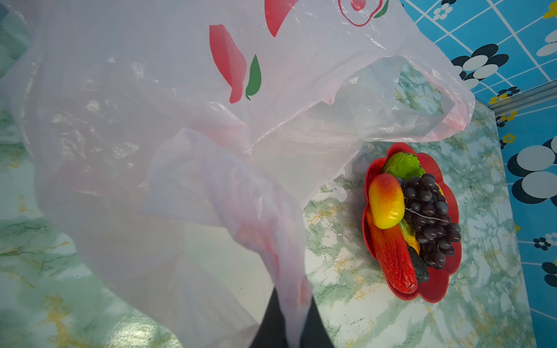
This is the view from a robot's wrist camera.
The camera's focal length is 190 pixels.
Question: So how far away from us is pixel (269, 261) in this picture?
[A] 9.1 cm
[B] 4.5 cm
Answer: [A] 9.1 cm

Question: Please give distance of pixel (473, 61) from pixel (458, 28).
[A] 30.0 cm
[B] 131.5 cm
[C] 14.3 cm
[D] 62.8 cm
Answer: [C] 14.3 cm

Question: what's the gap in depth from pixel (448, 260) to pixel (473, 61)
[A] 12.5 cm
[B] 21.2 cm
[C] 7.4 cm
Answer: [B] 21.2 cm

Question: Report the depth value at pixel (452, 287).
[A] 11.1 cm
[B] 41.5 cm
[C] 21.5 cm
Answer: [B] 41.5 cm

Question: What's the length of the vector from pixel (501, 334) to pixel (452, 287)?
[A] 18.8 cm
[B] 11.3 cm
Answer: [A] 18.8 cm

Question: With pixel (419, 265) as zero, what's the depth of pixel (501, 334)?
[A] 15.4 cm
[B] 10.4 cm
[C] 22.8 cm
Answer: [A] 15.4 cm

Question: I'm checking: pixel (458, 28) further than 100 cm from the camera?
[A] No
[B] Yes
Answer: [A] No

